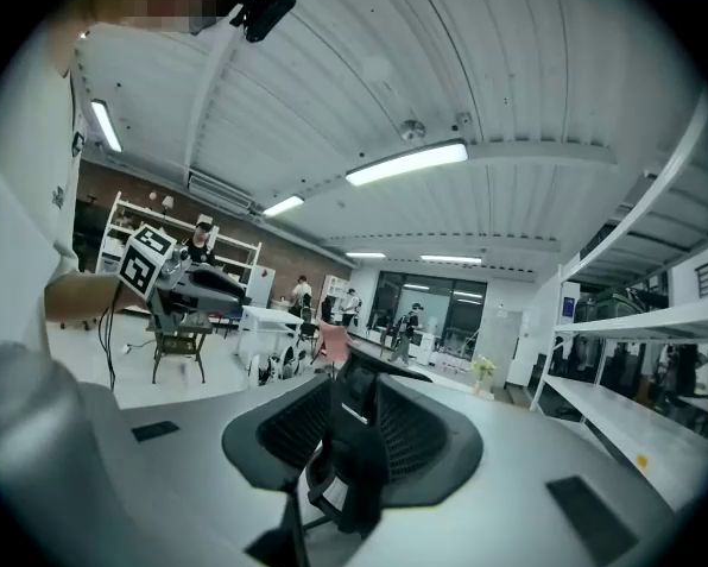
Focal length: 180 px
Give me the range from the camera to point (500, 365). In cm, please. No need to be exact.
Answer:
321cm
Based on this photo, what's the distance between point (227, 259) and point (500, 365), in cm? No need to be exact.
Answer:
645cm
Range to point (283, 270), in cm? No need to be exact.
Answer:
486cm
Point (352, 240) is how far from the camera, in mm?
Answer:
4762mm
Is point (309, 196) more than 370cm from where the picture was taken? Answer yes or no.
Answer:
no
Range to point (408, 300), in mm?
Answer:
5452mm
